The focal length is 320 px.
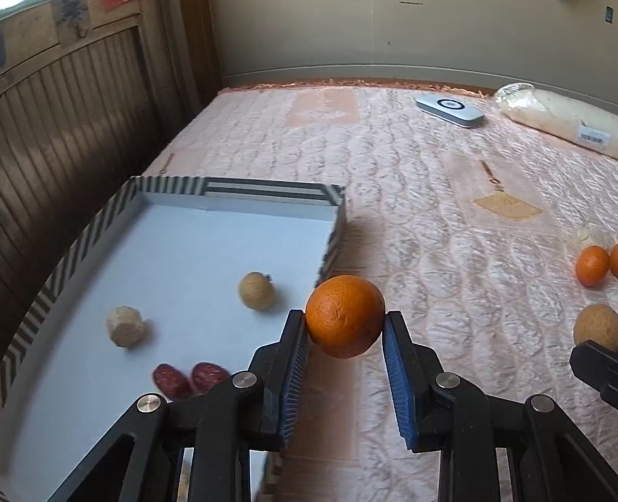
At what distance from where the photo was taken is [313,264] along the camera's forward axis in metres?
0.234

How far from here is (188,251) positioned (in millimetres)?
258

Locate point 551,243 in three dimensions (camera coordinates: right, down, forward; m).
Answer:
(0.214, -0.006, 0.225)

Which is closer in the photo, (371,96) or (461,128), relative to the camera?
(461,128)

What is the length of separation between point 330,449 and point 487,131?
424mm

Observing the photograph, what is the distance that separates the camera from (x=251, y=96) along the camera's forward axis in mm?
515

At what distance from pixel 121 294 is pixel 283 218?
154 mm

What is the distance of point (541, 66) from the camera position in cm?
54.7

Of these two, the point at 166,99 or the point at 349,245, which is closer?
the point at 349,245

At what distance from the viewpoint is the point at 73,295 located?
22.8 cm

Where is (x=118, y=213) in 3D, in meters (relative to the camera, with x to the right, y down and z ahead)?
(-0.191, -0.036, 0.278)

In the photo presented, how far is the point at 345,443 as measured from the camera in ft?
0.488

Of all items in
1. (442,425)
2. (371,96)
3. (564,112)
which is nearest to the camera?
(442,425)

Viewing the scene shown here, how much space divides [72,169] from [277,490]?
466 millimetres

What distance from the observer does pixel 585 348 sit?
0.300 feet

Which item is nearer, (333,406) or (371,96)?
(333,406)

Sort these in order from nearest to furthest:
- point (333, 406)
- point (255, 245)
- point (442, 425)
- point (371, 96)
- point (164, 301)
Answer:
point (442, 425), point (333, 406), point (164, 301), point (255, 245), point (371, 96)

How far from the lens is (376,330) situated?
111 mm

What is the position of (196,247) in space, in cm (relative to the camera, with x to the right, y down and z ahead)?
(-9.6, -0.2, 26.0)

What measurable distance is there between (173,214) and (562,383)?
1.154 feet

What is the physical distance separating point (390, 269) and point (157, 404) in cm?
18.8

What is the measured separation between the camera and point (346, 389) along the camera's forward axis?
0.170m

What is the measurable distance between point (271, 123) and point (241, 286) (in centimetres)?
30.1
